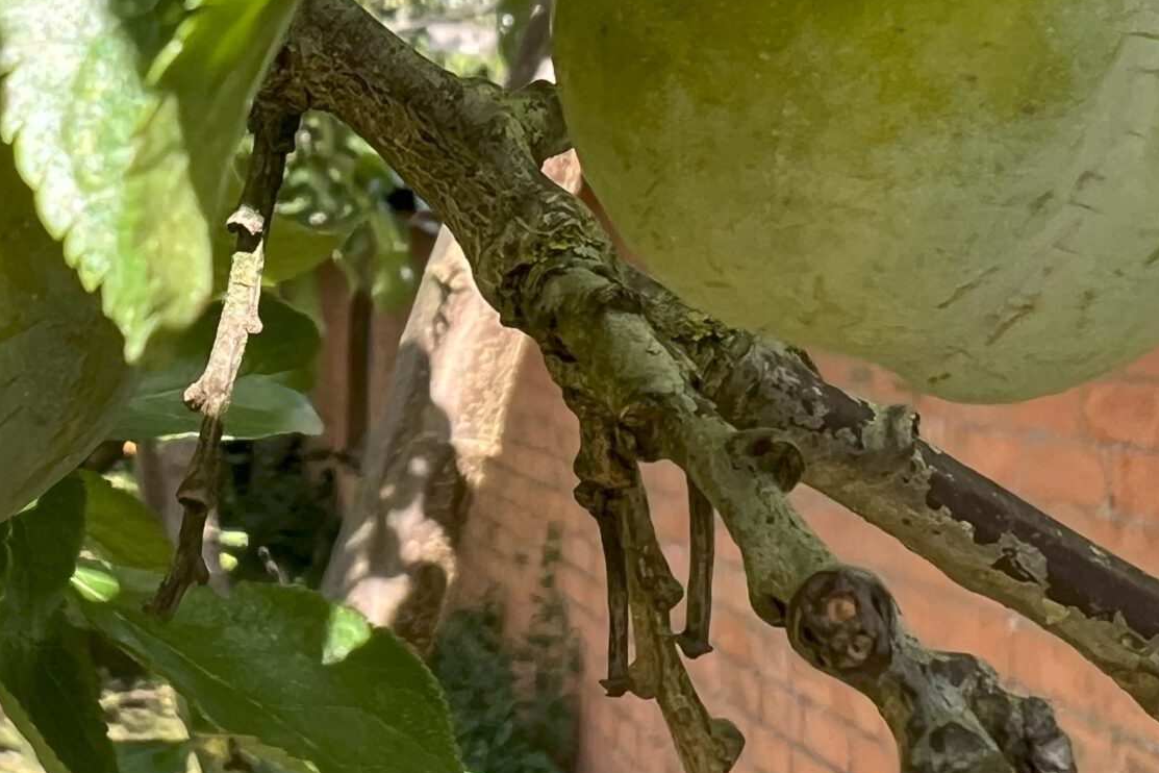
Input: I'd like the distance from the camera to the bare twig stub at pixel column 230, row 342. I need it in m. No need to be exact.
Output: Maybe 0.23 meters.
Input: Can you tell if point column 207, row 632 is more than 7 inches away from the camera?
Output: Yes
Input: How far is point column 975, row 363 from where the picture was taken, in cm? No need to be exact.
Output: Around 18 centimeters.
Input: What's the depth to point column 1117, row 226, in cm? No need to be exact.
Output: It's 18 centimeters away.
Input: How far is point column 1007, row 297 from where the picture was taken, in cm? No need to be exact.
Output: About 18 centimeters.
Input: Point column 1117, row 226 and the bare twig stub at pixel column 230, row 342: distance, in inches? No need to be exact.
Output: Looks like 3 inches.
